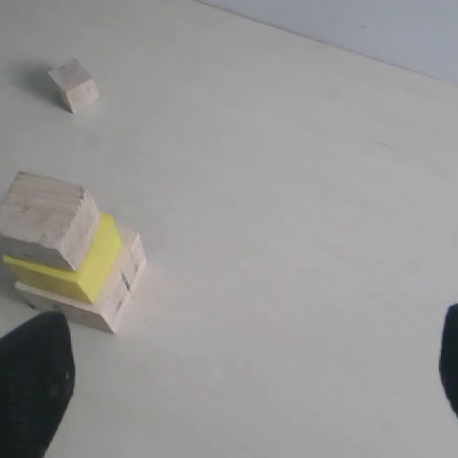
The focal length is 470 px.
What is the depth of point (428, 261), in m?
0.532
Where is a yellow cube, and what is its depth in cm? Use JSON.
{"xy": [81, 286], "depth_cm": 36.0}
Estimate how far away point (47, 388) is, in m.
0.107
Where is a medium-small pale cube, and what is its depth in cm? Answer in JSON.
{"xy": [76, 85], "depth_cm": 56.4}
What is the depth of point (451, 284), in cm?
52.2
